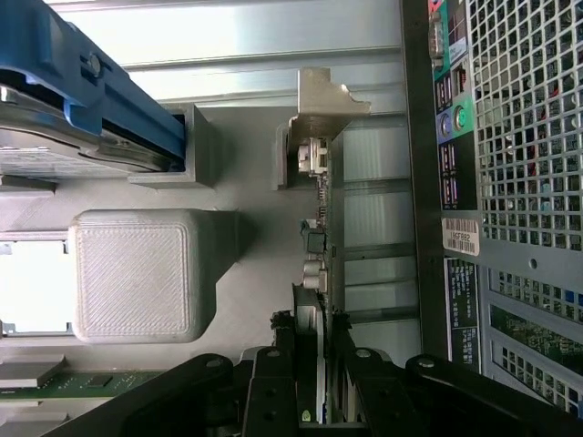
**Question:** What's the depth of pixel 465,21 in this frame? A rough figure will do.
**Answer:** 16 cm

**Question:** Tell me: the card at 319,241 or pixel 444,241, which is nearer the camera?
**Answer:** the card at 319,241

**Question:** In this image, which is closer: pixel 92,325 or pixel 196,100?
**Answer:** pixel 92,325

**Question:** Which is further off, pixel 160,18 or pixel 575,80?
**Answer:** pixel 160,18

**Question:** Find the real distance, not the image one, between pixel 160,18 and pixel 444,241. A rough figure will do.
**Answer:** 21 cm

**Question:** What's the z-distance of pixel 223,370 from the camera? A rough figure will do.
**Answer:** 10 cm

